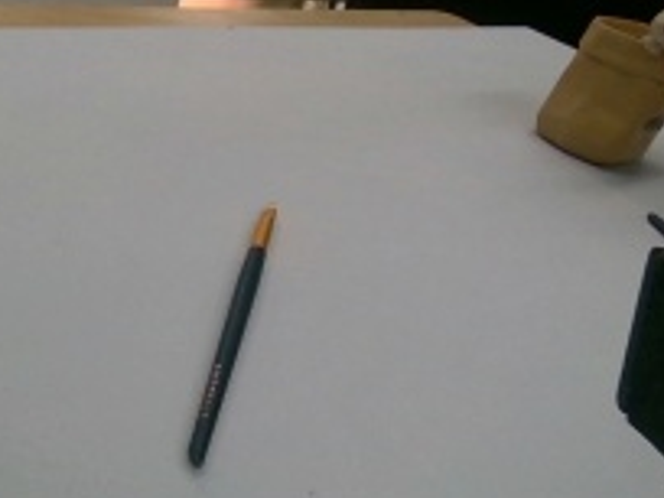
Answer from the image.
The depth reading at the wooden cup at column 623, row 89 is 46.9 cm.
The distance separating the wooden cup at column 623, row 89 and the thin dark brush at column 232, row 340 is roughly 34.3 cm.
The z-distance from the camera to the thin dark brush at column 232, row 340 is 22.5 cm.
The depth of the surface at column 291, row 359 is 23.5 cm.
